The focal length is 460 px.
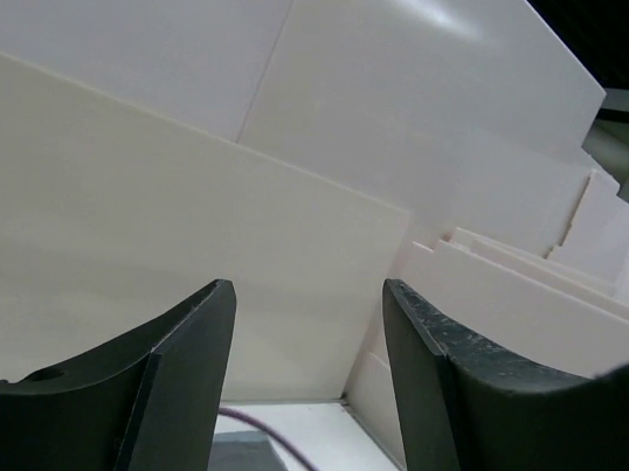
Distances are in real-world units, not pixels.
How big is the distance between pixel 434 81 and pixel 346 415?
0.88 metres

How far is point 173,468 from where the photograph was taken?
0.298 feet

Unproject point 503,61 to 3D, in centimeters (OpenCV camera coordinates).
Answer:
(51.0, -47.0, 121.7)

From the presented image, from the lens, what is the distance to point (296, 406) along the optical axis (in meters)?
1.14

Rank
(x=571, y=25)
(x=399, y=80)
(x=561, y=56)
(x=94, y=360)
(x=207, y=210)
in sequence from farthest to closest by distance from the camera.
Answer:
(x=571, y=25) > (x=561, y=56) > (x=399, y=80) > (x=207, y=210) > (x=94, y=360)

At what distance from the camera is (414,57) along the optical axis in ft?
3.45

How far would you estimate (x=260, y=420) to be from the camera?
3.354 feet

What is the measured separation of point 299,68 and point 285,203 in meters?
0.28

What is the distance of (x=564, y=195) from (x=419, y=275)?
0.82 metres

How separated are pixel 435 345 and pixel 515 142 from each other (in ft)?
4.72

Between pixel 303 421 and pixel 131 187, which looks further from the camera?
pixel 303 421

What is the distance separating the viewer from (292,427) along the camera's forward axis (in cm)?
104.6

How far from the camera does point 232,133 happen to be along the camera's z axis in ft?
2.90

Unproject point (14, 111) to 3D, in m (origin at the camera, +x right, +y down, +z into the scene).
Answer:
(-0.443, -0.183, 0.678)

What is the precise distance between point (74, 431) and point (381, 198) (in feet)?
3.65

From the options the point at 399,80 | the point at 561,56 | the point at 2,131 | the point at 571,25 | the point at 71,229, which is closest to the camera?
the point at 2,131

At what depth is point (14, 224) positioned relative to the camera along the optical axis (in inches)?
28.67

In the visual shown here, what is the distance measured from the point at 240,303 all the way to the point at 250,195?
24.2 cm

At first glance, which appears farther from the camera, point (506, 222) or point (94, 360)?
point (506, 222)

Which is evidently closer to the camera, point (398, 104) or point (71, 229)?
point (71, 229)

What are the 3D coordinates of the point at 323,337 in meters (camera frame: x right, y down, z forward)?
(0.023, 0.261, 1.174)

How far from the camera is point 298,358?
45.42 inches

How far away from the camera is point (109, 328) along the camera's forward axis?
86.8 cm
